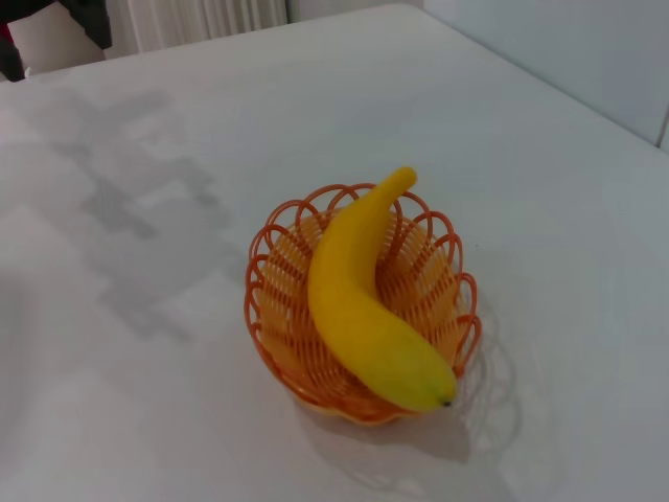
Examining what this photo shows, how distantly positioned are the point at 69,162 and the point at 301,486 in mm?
375

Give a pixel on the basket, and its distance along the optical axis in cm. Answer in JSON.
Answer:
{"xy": [280, 274], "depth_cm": 37.1}

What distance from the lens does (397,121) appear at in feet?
1.845

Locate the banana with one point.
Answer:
[361,303]

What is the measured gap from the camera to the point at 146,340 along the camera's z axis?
36.9cm

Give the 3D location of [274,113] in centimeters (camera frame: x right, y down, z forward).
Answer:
(-6.2, -12.9, 59.1)

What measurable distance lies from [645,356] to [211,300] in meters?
0.248

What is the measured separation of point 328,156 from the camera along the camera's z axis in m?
0.523

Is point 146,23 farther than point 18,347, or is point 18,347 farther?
point 146,23

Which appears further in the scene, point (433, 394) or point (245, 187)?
point (245, 187)

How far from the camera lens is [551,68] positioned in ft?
1.956

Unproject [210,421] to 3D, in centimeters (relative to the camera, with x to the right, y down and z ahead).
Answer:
(-6.6, 8.6, 32.1)

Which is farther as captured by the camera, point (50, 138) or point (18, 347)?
point (50, 138)

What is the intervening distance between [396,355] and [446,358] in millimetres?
49

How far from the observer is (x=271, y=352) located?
30.9cm

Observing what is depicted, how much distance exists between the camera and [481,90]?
1.976 ft

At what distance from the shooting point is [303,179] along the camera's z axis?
497 mm

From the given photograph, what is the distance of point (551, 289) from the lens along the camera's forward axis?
0.382m

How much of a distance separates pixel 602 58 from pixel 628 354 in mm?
297
